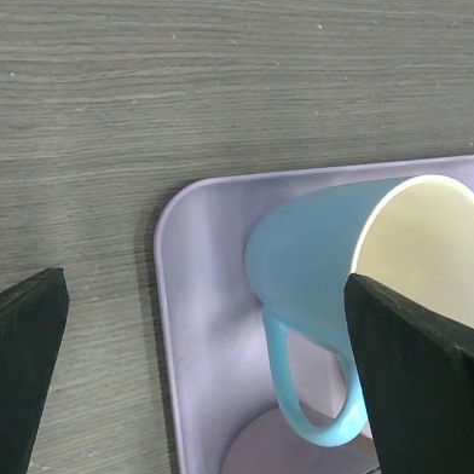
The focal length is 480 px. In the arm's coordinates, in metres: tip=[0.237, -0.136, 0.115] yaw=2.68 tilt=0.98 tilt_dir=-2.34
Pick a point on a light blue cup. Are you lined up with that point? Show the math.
Light blue cup: at (308, 262)
Spot straight below the gripper: (125, 266)
Gap right in the picture ≈ 0.056 m
Gap up in the picture ≈ 0.004 m
Picture right, in the arm's axes = (cos(yaw), sin(yaw)) = (cos(2.68), sin(2.68)) = (-0.895, 0.445)
Picture up, in the arm's axes = (-sin(yaw), cos(yaw)) = (-0.445, -0.895)
Move = gap right × picture right + gap up × picture up = 0.056 × (-0.895, 0.445) + 0.004 × (-0.445, -0.895) = (-0.052, 0.021) m
Target = tip + move = (0.237, -0.136) + (-0.052, 0.021) = (0.185, -0.115) m
Distance to move = √((-0.052)² + 0.021²) = 0.056 m
Lined up (within 0.02 m)? 0.056 ≥ 0.02, so no
